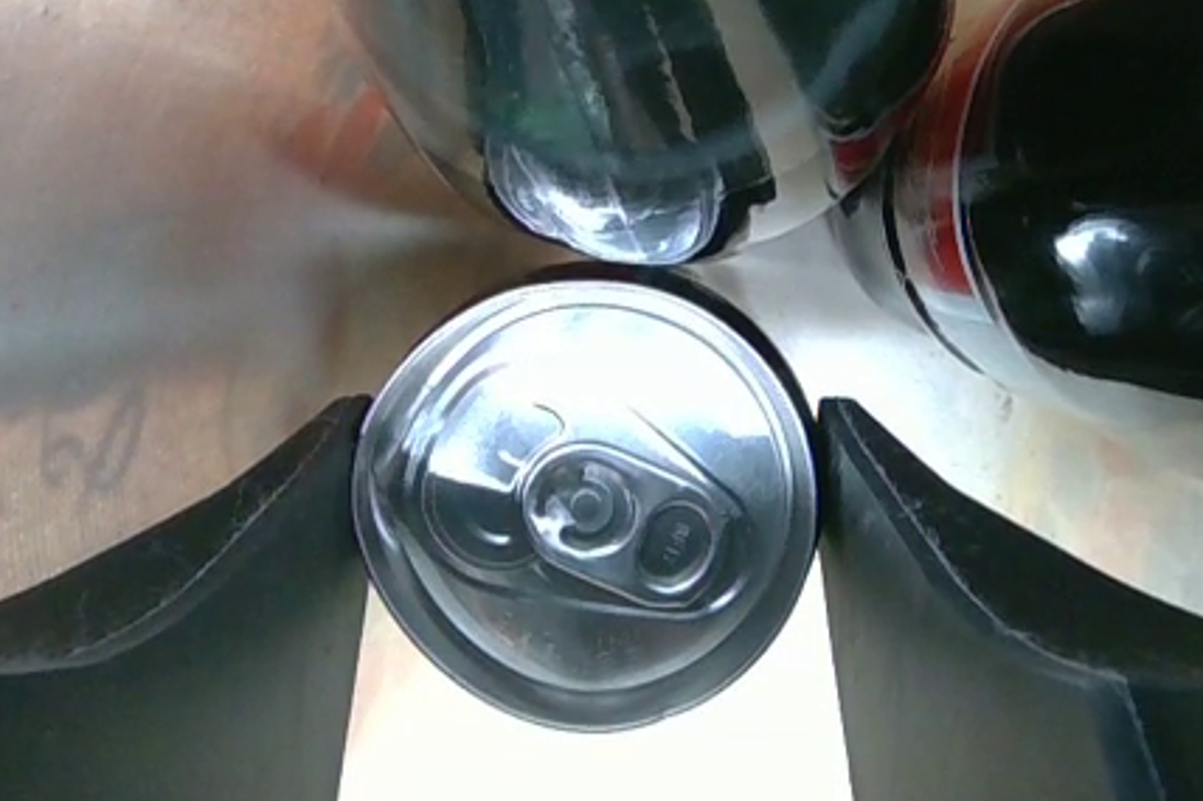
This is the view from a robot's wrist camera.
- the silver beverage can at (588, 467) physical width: 0.052m.
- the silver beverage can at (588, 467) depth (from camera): 0.124m.
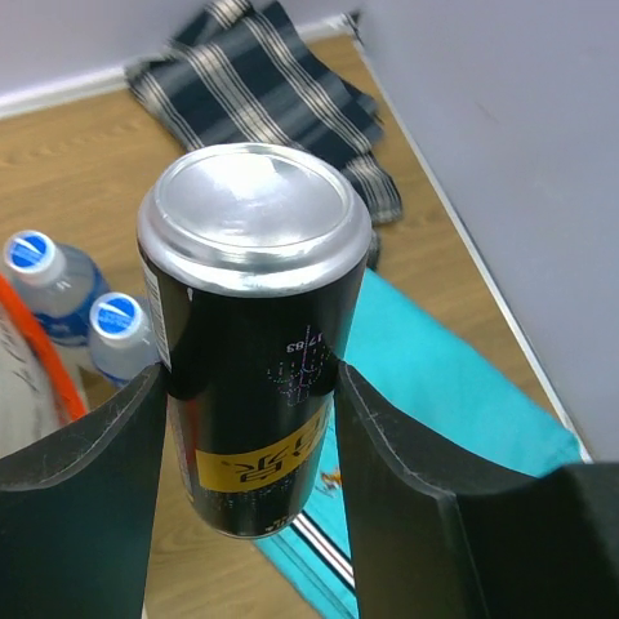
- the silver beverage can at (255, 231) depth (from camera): 0.109m.
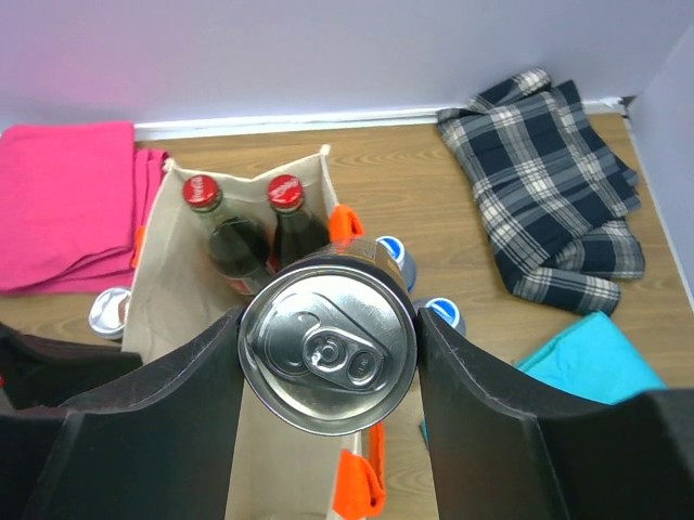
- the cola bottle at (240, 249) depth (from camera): 0.388m.
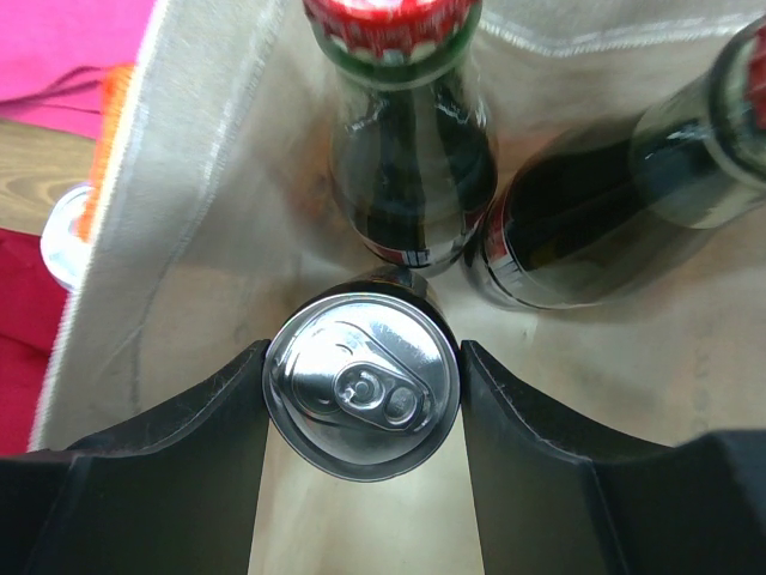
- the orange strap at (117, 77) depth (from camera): 0.095m.
